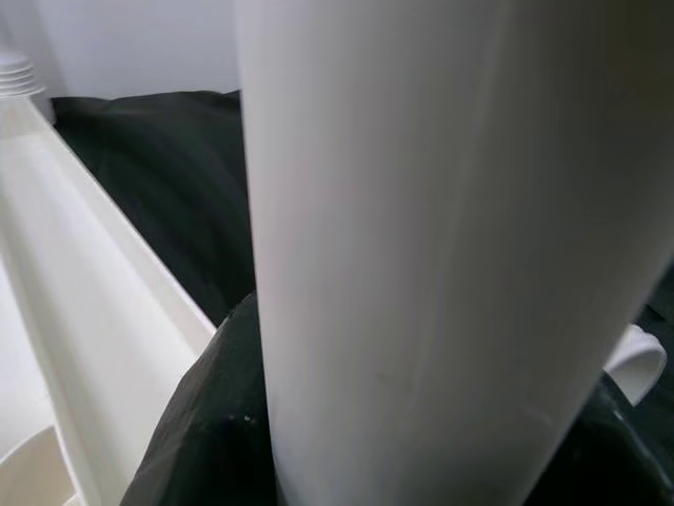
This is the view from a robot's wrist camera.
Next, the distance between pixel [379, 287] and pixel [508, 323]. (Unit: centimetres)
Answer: The distance separating pixel [379, 287] and pixel [508, 323] is roughly 1.6 cm.
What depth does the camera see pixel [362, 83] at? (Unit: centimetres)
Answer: The distance from the camera to pixel [362, 83] is 4.5 cm.
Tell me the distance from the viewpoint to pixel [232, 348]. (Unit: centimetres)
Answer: Looking through the camera, pixel [232, 348] is about 6.5 cm away.
